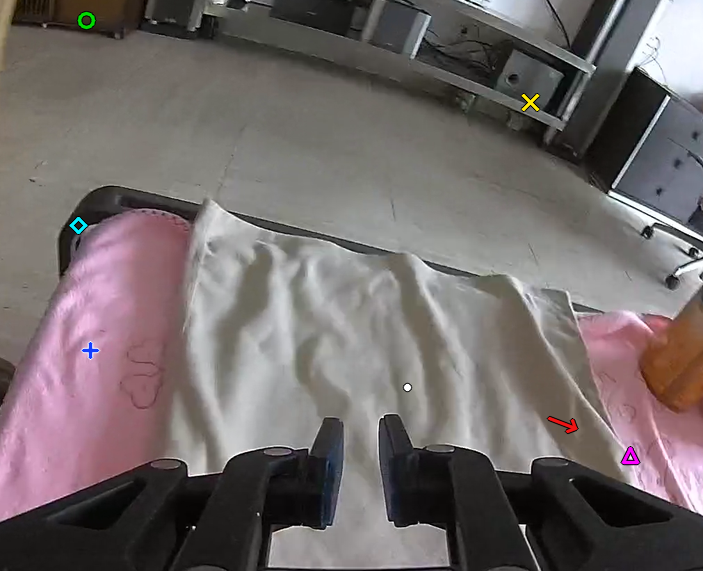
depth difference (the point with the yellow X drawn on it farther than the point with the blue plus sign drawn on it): 1.761 m
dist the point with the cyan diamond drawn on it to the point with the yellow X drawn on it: 2.078 m
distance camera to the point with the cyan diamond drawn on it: 0.431 m
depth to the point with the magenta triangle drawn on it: 0.404 m
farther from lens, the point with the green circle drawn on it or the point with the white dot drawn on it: the point with the green circle drawn on it
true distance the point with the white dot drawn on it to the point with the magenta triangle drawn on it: 0.227 m
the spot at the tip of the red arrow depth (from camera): 0.396 m
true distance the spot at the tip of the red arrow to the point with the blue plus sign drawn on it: 0.380 m
